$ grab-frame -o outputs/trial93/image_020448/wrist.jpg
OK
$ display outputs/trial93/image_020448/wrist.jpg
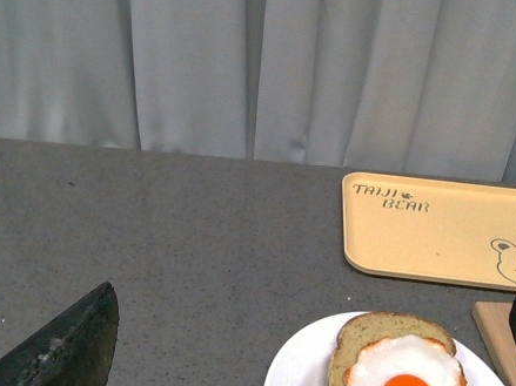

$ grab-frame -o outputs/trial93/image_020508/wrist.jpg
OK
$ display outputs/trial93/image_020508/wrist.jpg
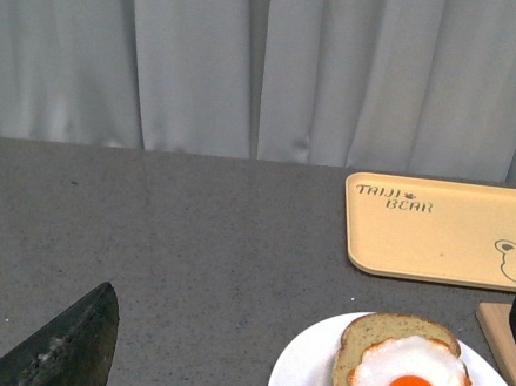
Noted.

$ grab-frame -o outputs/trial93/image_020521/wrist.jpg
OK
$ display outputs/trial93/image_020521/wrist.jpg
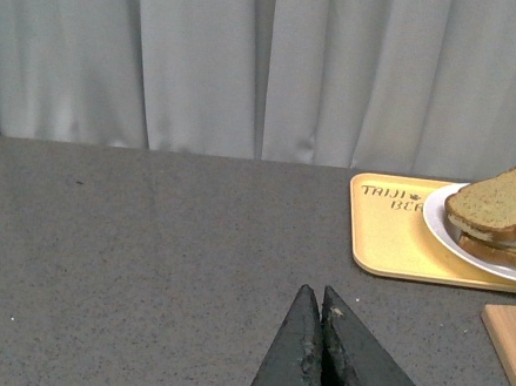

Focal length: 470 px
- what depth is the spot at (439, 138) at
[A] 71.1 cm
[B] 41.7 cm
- [A]
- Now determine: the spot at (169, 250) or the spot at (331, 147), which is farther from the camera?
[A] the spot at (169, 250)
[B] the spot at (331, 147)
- [B]
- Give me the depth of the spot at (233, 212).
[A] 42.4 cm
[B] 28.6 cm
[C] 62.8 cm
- [C]
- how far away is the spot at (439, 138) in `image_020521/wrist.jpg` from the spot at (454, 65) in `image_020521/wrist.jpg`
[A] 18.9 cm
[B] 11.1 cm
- [B]
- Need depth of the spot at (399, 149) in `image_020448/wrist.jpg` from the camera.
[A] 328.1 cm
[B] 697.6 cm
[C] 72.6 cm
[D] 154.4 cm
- [C]
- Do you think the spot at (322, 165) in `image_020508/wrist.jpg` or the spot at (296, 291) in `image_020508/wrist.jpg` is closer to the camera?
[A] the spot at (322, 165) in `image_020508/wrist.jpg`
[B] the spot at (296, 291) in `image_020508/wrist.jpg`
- [B]
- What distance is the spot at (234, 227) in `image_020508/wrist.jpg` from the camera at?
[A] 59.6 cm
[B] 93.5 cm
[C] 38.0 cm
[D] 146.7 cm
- [A]
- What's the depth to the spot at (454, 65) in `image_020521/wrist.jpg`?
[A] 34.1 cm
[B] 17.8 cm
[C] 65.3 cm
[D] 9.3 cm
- [C]
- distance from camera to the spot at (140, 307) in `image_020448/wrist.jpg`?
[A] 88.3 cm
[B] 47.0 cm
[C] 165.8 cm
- [B]
